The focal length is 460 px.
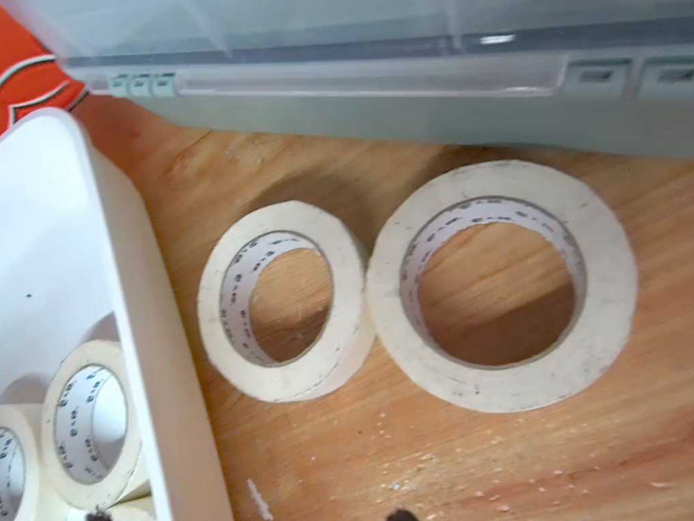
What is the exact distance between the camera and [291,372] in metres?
0.268

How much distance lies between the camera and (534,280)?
0.274 meters

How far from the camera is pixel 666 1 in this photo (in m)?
0.162

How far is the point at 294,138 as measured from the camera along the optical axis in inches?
13.69

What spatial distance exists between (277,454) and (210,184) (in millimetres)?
205

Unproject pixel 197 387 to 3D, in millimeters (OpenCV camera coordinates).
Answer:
(-107, 84, 307)

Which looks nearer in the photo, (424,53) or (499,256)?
(424,53)

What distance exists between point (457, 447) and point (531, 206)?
0.125m

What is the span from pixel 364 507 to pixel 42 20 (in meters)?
0.328

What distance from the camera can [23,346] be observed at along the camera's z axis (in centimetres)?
41.0

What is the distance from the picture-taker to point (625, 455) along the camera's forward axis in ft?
0.800

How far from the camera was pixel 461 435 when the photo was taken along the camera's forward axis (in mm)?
267

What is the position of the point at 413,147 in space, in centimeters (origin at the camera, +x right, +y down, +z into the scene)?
(3.9, -6.8, 31.5)

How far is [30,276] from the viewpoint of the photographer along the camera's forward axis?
42.9 cm

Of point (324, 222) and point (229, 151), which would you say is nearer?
point (324, 222)

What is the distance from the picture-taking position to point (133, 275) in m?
0.279

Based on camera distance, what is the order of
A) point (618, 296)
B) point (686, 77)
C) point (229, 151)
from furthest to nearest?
1. point (229, 151)
2. point (618, 296)
3. point (686, 77)

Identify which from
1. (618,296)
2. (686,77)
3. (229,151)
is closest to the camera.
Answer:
(686,77)

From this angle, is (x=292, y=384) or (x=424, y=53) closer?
(x=424, y=53)

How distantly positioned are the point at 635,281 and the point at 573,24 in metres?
0.107

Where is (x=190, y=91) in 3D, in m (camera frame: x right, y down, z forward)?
(-0.089, -0.088, 0.246)

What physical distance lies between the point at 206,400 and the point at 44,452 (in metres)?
0.143

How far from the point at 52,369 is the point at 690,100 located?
1.525 feet
